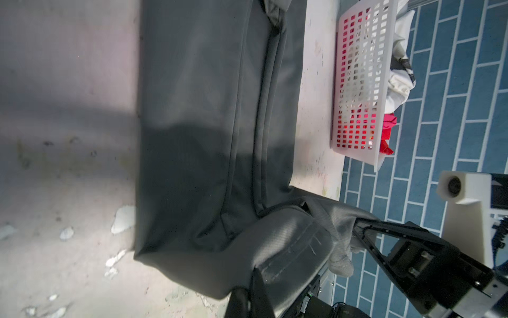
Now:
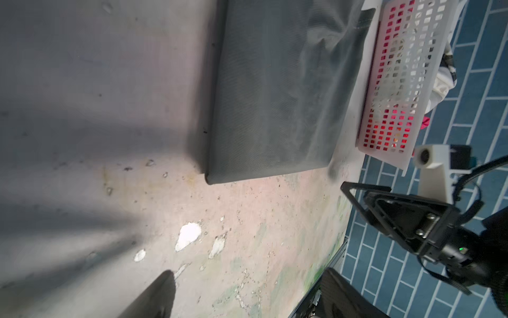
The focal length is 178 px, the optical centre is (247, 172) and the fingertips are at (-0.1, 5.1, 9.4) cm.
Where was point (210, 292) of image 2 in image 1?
[161, 284]
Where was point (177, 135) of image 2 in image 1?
[104, 116]
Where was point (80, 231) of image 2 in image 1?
out of view
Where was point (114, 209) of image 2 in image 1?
[32, 183]
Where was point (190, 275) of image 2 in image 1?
[133, 261]
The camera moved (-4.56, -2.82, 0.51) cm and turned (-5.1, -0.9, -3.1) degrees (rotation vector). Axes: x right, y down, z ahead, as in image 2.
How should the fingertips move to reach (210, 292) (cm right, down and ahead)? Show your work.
Same point in image 1: (161, 284)
Lens distortion: small
Without the rotation = (161, 284) rotated by (5.1, 0.9, 3.1) degrees = (163, 258)
Disparity in x = 163 - 210 = -47 px
Pixels from centre = 163 - 247 = -84 px
Depth = (focal length * move right - pixels from centre * move ahead) / disparity = (178 * (-4.56) - (-84) * 0.51) / (-47) = (-811.68 - (-42.84)) / (-47) = -768.84 / (-47) = 16.4 cm
Right of the camera ~ -3.4 cm
Down from the camera ~ 10.2 cm
Offset = (right, down, depth) - fingertips = (-3.4, 10.2, 16.4) - (-0.1, 5.1, 9.4) = (-3.3, 5.1, 7.0) cm
If I closed now, would that point be between the fingertips? no
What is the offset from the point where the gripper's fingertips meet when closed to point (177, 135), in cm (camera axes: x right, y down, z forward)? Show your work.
Same point in image 1: (104, 116)
Lens distortion: small
Without the rotation = (104, 116) rotated by (5.1, 0.9, 3.1) degrees = (107, 91)
Disparity in x = 107 - 177 = -70 px
Pixels from centre = 107 - 247 = -140 px
Depth = (focal length * move right - pixels from centre * move ahead) / disparity = (178 * (-4.56) - (-140) * 0.51) / (-70) = (-811.68 - (-71.4)) / (-70) = -740.28 / (-70) = 10.6 cm
Right of the camera = (x - centre x) * depth / focal length = (177 - 247) * 10.6 / 178 = -4.2 cm
Down from the camera = (y - centre y) * depth / focal length = (135 - 172) * 10.6 / 178 = -2.2 cm
Offset = (right, down, depth) - fingertips = (-4.2, -2.2, 10.6) - (-0.1, 5.1, 9.4) = (-4.1, -7.3, 1.2) cm
If I closed now, would that point be between the fingertips? no
